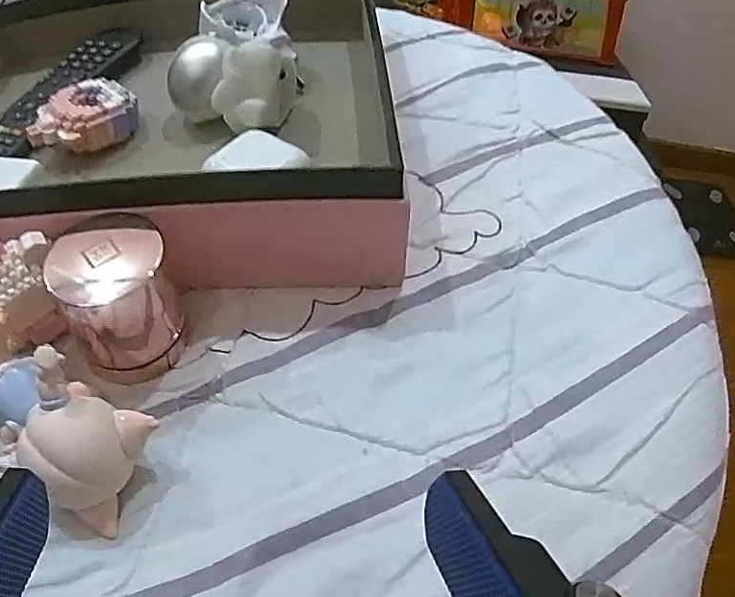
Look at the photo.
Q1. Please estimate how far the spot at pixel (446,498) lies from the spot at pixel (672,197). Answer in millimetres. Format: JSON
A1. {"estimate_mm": 1511}

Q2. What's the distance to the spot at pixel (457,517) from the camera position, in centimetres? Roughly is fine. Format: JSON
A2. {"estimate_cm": 10}

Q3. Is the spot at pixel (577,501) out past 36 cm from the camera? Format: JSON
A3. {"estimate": false}

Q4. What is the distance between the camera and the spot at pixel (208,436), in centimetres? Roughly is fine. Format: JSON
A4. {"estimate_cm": 20}

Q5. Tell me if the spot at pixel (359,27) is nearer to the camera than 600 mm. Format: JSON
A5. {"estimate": true}

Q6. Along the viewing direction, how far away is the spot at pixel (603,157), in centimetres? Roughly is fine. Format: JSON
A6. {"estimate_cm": 30}

